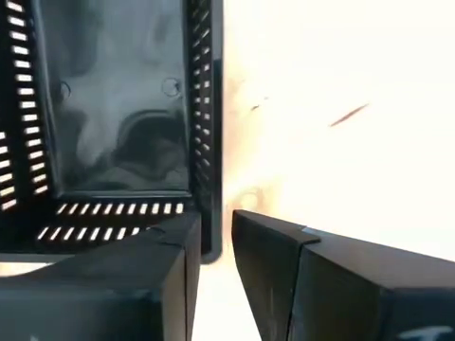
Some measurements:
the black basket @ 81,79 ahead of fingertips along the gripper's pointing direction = 8.4 centimetres
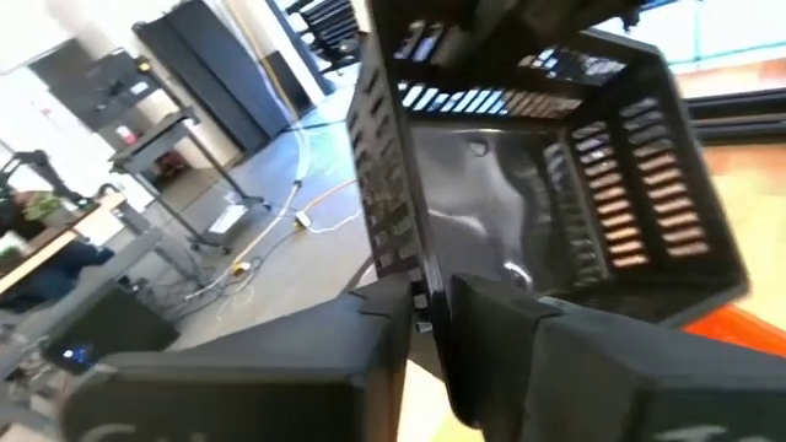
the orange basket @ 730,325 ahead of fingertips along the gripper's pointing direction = 12.2 centimetres
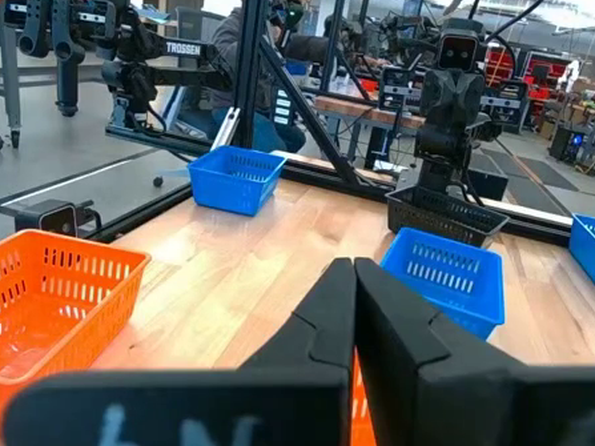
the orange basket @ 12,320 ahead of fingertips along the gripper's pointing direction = 18.0 centimetres
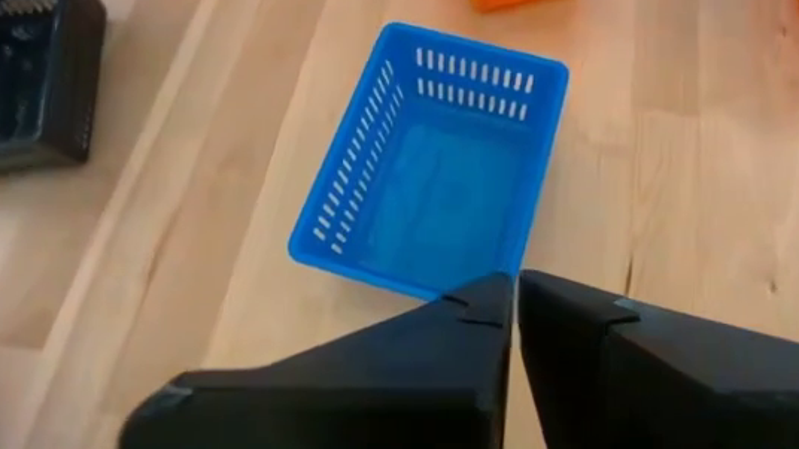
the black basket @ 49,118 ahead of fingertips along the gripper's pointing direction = 18.4 centimetres
